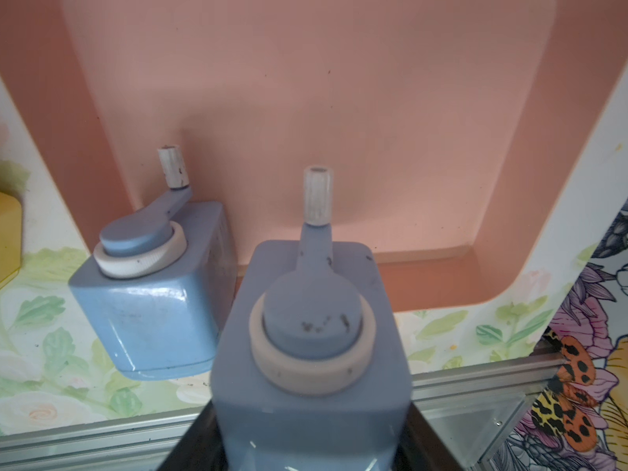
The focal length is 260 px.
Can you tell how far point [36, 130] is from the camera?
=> Looks like 11.1 centimetres.
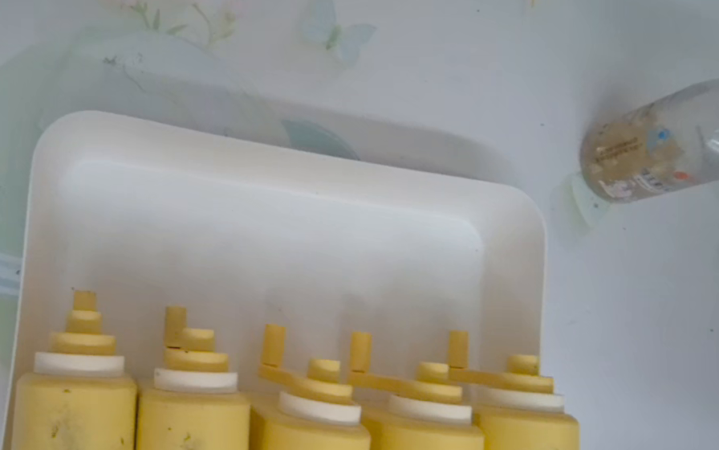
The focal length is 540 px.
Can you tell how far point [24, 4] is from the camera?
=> Looks like 26.6 centimetres.
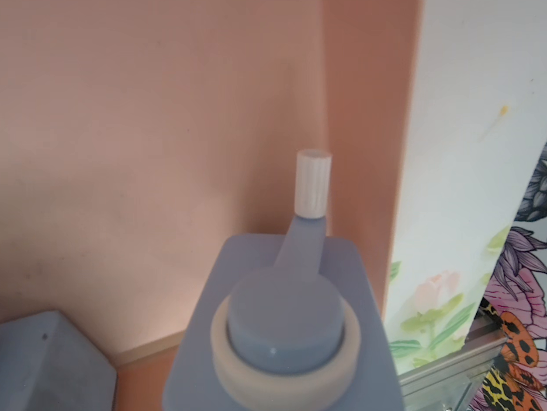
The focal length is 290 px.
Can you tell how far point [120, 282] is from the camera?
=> Looks like 13.4 centimetres.
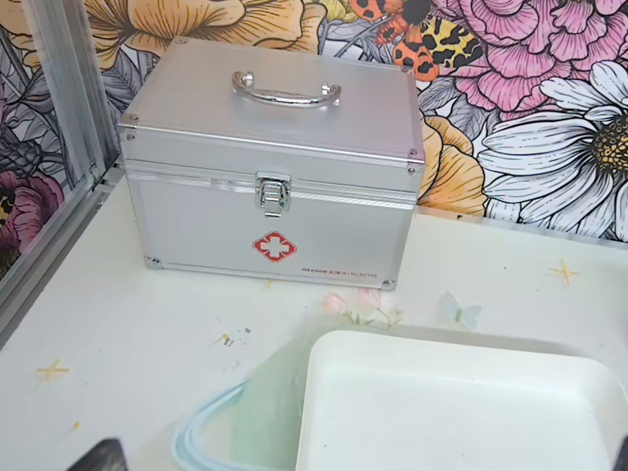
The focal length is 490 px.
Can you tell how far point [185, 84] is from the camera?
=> Looks like 45.7 centimetres.
